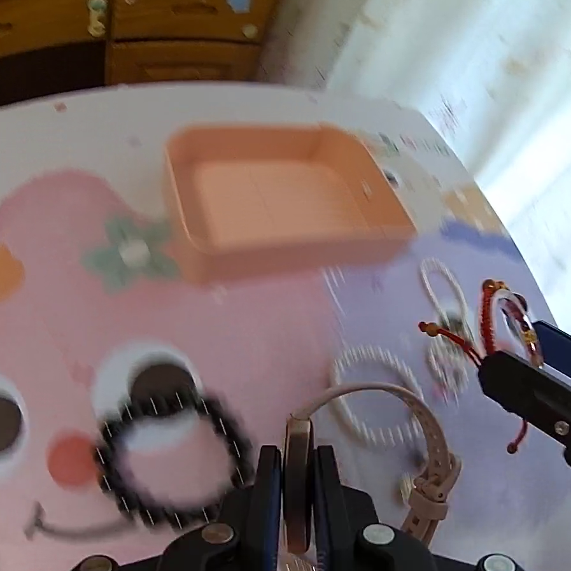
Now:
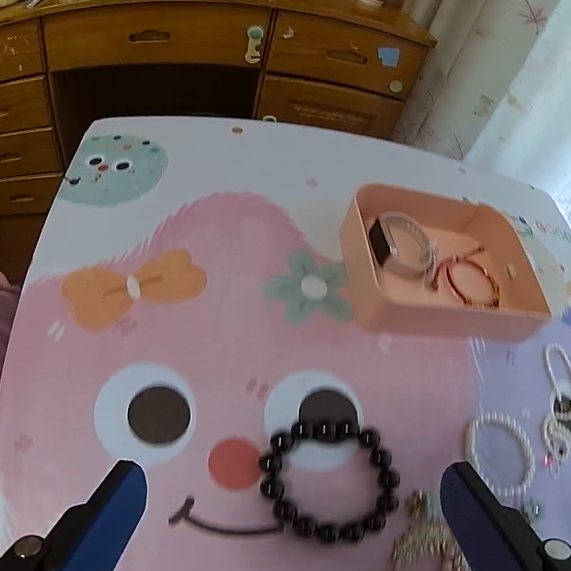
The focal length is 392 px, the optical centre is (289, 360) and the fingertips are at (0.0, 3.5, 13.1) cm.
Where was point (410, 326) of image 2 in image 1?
[244, 271]
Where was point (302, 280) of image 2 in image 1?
[120, 247]
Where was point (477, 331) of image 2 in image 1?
[330, 262]
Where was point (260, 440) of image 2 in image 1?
[92, 431]
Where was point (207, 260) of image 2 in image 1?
[25, 249]
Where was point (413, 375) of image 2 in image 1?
[255, 324]
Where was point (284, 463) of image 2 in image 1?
[120, 451]
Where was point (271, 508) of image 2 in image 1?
[115, 502]
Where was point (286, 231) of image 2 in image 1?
[103, 199]
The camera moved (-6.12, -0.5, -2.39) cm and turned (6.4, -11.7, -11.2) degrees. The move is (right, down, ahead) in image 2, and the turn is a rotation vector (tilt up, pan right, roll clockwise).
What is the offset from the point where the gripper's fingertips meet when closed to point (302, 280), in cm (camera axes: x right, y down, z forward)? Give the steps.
In image 1: (120, 247)
Lens distortion: too large to triangulate
Estimated depth ≈ 30.7 cm
Right of the camera = (x - centre x) * depth / focal length = (302 - 289) * 30.7 / 392 = 1.0 cm
Down from the camera = (y - centre y) * depth / focal length = (280 - 360) * 30.7 / 392 = -6.3 cm
From the fingertips = (right, down, depth) - fingertips = (1.0, -6.3, 30.7) - (0.0, 3.5, 13.1) = (1.0, -9.8, 17.6) cm
Would closing now pinch that exact spot? no
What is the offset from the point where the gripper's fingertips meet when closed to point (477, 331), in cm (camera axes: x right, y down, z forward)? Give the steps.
In image 1: (330, 262)
Lens distortion: too large to triangulate
Estimated depth ≈ 30.8 cm
Right of the camera ≈ 16.2 cm
Down from the camera ≈ -2.5 cm
From the fingertips = (right, down, depth) - fingertips = (16.2, -2.5, 30.8) - (0.0, 3.5, 13.1) = (16.2, -6.0, 17.7) cm
Would closing now pinch that exact spot? no
